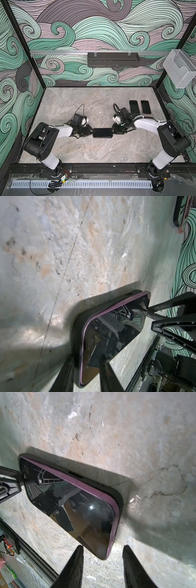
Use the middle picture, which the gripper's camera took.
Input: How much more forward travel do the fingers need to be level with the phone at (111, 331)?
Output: 0.025 meters
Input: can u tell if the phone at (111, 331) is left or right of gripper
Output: right
